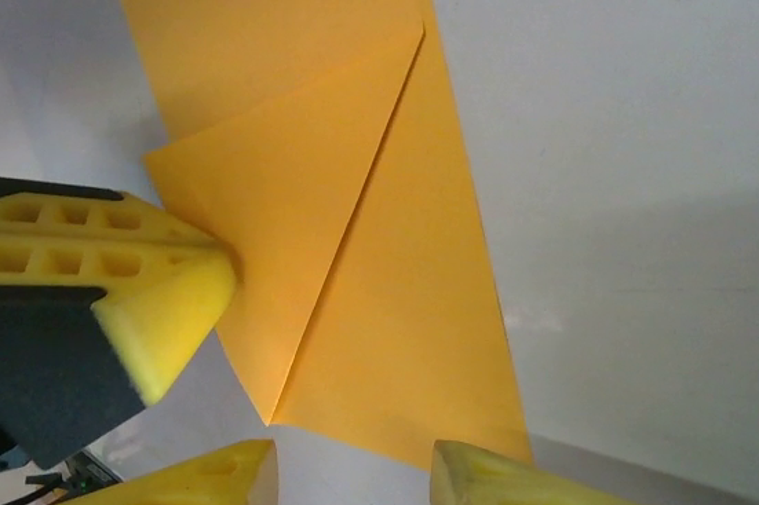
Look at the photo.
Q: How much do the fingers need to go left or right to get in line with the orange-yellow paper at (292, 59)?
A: left: 1.4 centimetres
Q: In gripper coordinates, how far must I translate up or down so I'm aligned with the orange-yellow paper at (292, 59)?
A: up: 6.1 centimetres
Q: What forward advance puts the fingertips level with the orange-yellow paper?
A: 5.6 centimetres
